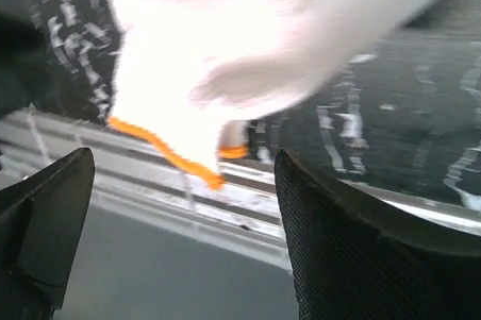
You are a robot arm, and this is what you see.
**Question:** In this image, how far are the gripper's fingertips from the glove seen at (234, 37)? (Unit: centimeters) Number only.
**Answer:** 6.6

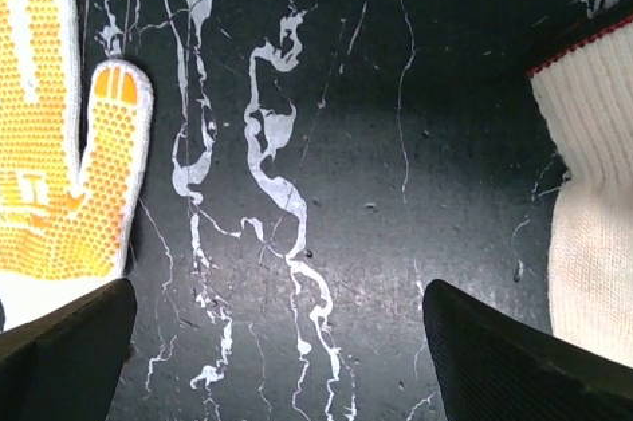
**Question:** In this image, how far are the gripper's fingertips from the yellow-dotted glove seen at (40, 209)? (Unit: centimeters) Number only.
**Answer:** 16.9

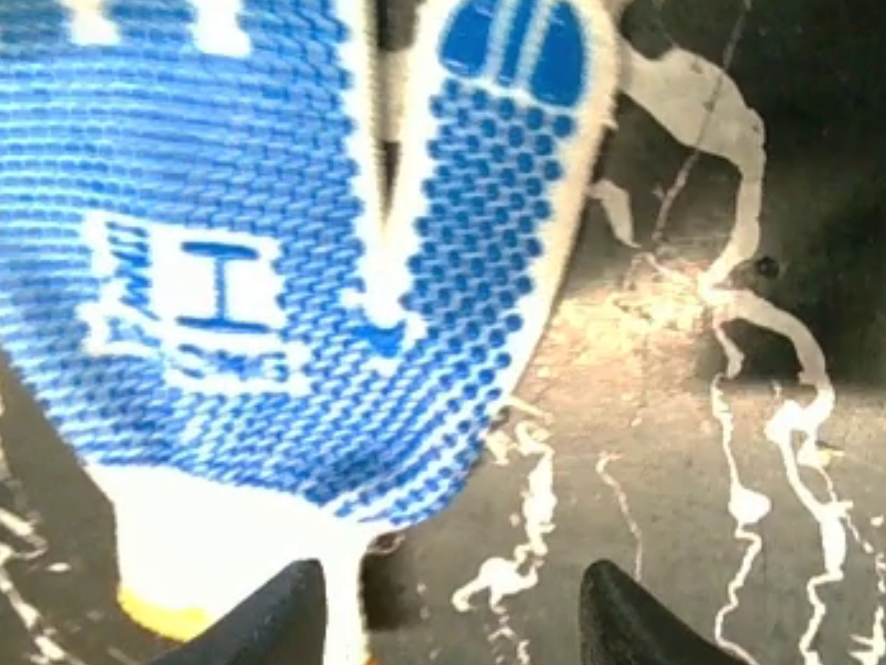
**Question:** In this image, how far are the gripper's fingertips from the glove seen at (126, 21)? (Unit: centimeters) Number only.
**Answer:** 10.8

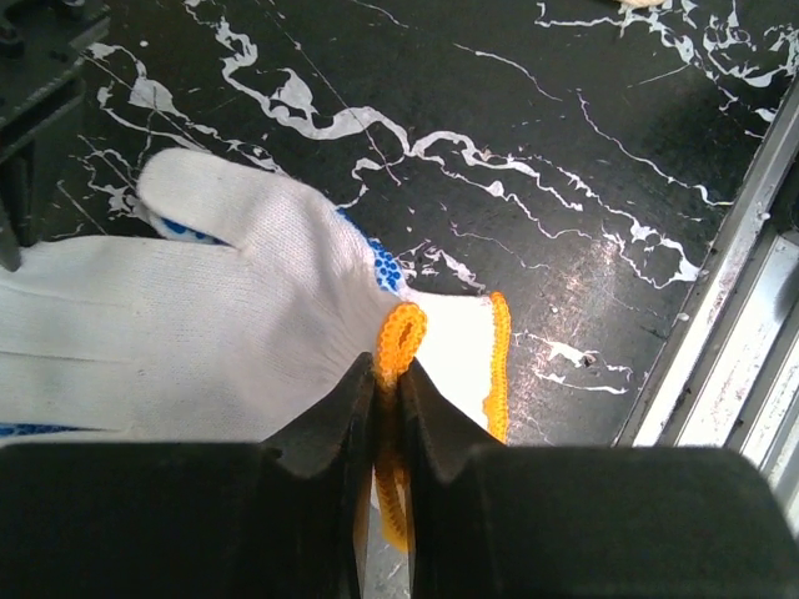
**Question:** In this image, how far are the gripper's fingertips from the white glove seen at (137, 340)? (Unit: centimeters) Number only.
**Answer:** 10.9

